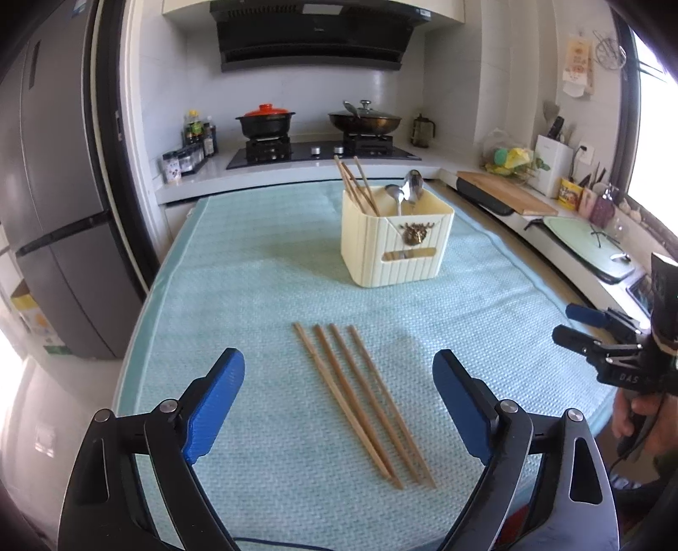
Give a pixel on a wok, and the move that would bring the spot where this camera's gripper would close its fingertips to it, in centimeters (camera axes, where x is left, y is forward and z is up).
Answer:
(365, 119), offset (-10.7, 72.6, 64.9)

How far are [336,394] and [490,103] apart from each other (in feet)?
3.983

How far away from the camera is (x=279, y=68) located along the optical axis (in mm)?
935

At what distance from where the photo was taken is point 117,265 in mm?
715

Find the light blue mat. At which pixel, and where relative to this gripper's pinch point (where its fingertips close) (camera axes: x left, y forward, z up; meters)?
(263, 288), offset (0.117, 0.276, 0.022)

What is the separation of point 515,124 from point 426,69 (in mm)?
598

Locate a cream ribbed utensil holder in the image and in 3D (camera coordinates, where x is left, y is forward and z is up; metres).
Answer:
(394,246), at (-0.083, 0.369, 0.050)

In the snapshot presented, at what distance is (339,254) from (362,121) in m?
0.682

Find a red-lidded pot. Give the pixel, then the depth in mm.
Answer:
(265,121), 835 mm

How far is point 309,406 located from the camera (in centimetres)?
25.7

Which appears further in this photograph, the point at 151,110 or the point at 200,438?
the point at 151,110

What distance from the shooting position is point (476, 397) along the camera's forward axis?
75 mm

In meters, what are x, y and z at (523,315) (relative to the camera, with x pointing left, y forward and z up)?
(-0.316, 0.358, -0.059)

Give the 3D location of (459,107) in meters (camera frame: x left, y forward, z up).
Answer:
(-0.559, 0.907, 0.795)

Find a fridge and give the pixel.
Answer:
(55, 191)

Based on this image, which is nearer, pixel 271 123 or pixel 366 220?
pixel 366 220

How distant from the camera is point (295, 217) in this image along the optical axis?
61.1 centimetres

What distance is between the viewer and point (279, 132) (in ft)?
2.969

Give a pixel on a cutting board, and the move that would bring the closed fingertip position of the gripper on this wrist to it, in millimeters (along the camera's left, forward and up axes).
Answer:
(504,191), offset (-508, 510, 306)

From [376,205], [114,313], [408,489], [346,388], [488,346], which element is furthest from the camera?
[114,313]

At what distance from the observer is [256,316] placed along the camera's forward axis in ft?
1.181

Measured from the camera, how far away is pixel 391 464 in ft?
0.664

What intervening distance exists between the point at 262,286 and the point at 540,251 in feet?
2.209
